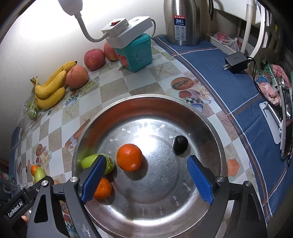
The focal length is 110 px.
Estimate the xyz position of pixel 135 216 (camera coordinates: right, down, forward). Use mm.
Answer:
(-17, 143, 136)

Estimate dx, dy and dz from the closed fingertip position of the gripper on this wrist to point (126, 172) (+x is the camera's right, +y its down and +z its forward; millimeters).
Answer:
(-33, 39, 41)

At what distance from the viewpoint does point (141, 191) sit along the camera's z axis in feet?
0.51

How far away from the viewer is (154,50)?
31.0 cm

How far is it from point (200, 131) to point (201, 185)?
3.91 inches

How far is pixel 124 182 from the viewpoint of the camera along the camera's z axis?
0.16m

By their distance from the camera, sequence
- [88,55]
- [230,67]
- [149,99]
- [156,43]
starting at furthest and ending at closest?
[156,43]
[88,55]
[230,67]
[149,99]

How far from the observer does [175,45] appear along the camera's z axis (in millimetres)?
310

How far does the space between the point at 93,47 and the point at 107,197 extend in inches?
17.87

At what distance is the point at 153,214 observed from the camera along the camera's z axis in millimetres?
134

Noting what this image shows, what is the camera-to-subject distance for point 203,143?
0.504 feet

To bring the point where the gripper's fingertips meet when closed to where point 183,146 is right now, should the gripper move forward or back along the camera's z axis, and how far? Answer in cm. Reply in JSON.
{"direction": "forward", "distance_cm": 2.6}

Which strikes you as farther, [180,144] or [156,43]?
[156,43]

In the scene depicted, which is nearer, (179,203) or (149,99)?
(179,203)

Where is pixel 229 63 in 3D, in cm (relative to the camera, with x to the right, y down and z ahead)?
(22.6, -17.0, 20.5)

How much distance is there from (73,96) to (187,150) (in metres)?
0.33

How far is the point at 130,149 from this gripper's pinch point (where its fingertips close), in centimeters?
3.0

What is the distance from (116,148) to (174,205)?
136mm

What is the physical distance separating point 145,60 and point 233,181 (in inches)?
12.90

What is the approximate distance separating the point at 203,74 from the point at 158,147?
8.17 inches

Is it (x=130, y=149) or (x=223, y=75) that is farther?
(x=223, y=75)

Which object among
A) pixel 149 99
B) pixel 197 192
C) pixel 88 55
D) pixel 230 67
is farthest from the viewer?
pixel 88 55

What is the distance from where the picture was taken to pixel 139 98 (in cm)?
18.8

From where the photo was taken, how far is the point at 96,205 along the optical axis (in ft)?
0.45

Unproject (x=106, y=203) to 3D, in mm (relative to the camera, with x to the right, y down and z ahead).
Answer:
(-67, 131, 149)

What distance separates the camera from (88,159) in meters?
0.15

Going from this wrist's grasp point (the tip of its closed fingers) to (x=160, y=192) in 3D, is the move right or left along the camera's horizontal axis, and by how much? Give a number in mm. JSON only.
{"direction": "right", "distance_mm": 21}
